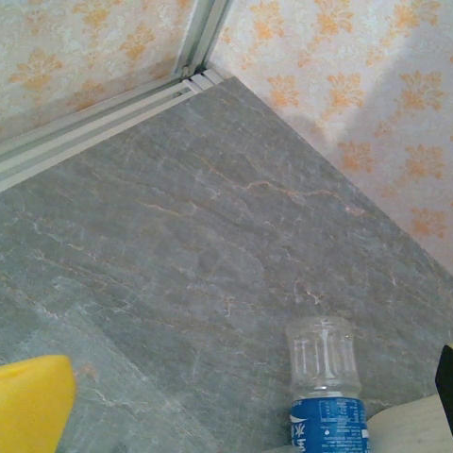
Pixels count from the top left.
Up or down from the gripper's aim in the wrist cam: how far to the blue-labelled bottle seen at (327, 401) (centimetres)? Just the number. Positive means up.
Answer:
-18.9
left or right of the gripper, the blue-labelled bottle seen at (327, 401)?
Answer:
right
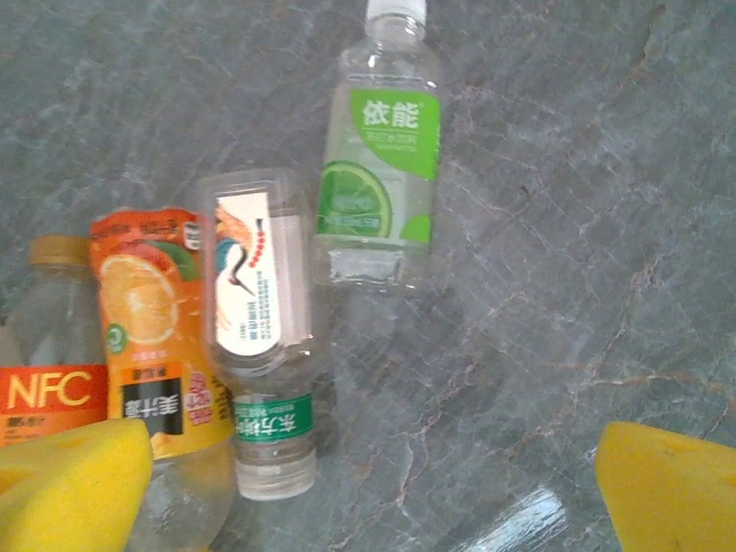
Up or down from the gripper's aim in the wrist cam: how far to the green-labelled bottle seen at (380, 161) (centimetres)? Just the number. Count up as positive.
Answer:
2.7
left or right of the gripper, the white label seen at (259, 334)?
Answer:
left
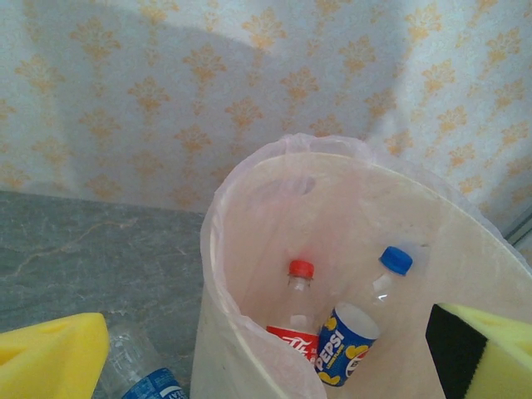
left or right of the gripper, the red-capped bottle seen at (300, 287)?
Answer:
right
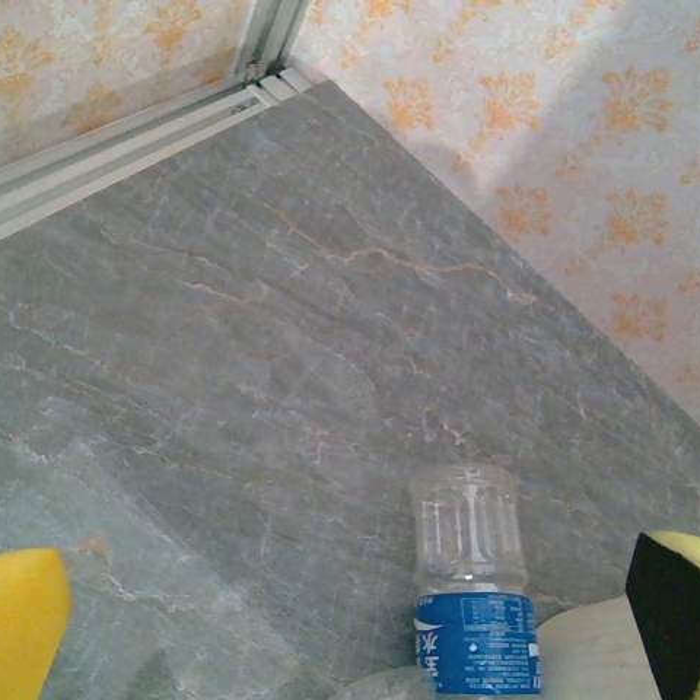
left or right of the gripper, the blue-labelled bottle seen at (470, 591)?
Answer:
right
